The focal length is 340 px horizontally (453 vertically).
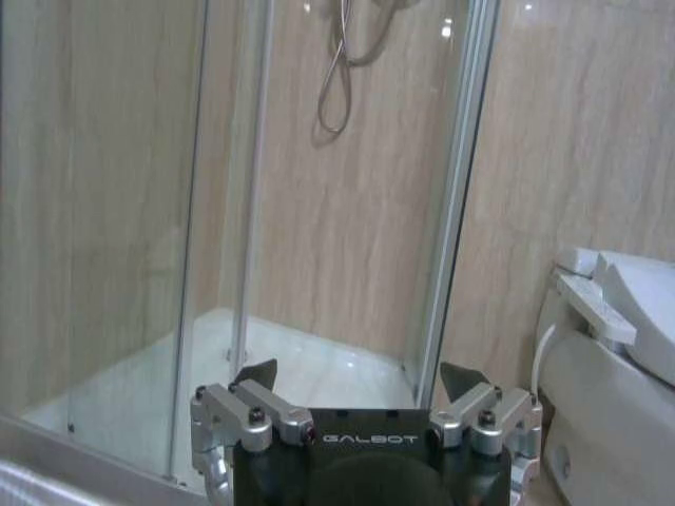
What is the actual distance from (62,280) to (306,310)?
791mm

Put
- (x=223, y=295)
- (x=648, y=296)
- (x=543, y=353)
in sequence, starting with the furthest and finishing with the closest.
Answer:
(x=543, y=353) > (x=648, y=296) > (x=223, y=295)

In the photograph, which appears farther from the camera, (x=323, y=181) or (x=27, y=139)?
(x=323, y=181)

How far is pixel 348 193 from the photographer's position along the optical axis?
1317mm

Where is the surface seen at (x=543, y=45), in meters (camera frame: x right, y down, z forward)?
(0.696, -0.549, 1.200)

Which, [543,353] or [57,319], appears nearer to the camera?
[57,319]

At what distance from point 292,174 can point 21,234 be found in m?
0.843

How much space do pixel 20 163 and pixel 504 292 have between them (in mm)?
1356

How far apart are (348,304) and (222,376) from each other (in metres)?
0.766

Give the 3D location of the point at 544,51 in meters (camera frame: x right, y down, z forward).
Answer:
(0.700, -0.536, 1.201)

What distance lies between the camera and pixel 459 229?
89.3 cm

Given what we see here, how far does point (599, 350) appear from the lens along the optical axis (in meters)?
0.900

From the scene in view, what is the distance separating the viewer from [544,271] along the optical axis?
1249 millimetres

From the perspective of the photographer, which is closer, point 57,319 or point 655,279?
point 57,319

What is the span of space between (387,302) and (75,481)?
0.975m

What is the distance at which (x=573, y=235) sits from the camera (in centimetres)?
122.8

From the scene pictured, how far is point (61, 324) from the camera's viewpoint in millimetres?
736

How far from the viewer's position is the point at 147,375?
626 mm

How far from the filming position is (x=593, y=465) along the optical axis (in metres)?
0.958

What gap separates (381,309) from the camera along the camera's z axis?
4.355 ft

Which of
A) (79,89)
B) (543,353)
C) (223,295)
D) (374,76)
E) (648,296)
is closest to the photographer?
(223,295)

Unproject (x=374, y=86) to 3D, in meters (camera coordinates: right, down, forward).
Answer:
(0.116, -0.471, 1.282)

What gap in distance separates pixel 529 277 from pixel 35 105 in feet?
4.629
